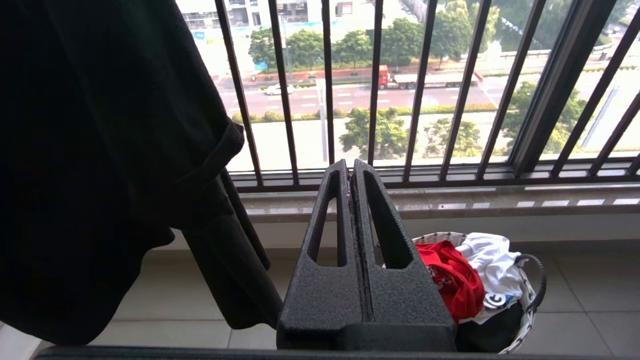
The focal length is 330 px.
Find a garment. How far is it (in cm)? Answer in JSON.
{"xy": [450, 279], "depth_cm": 71.8}
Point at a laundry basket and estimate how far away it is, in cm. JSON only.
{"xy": [527, 320], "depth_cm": 73.4}
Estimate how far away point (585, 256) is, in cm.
119.0
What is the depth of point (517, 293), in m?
0.776
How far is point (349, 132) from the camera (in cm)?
102.0
